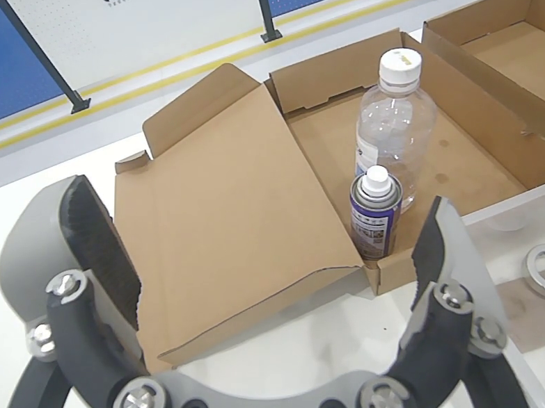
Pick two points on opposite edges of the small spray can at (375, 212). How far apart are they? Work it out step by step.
Physical size ≈ 4.2 cm
Opposite edges: (350, 208), (399, 217)
Apparent size = √((399 - 350)² + (217 - 208)²) = 50 px
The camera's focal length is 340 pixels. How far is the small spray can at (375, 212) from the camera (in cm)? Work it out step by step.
Depth = focal length · physical size / apparent size = 340 · 4.2 / 50 = 28.6 cm
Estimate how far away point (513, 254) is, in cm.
31.5
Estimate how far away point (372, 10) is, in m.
2.309
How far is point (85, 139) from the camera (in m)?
2.133
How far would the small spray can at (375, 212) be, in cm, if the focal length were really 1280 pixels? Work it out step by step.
Depth = focal length · physical size / apparent size = 1280 · 4.2 / 50 = 107.5 cm
